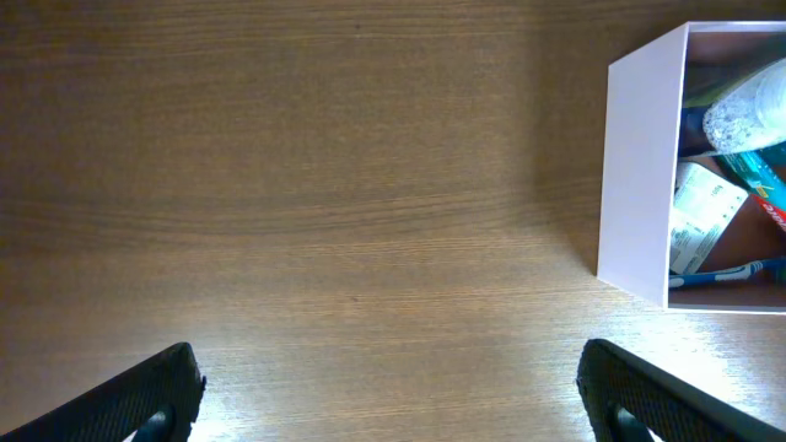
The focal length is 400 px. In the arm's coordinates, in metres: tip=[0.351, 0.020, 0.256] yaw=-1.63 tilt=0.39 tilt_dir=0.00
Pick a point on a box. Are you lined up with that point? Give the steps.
Box: pixel (647, 74)
Going straight down, the gripper lands at: (400, 241)
Error right in the picture ≈ 0.179 m
Error up in the picture ≈ 0.133 m
Picture right, in the arm's axes = (cos(yaw), sin(yaw)) = (cos(-1.63), sin(-1.63)) = (-0.059, -0.998)
Picture up, in the arm's axes = (-sin(yaw), cos(yaw)) = (0.998, -0.059)
Move = error right · picture right + error up · picture up = 0.179 · (-0.059, -0.998) + 0.133 · (0.998, -0.059) = (0.122, -0.186) m
New position = tip + move = (0.351, 0.020) + (0.122, -0.186) = (0.473, -0.166) m
Length of the move = √(0.122² + (-0.186)²) = 0.222 m
Lined up (within 0.02 m)? 0.222 ≥ 0.02, so no
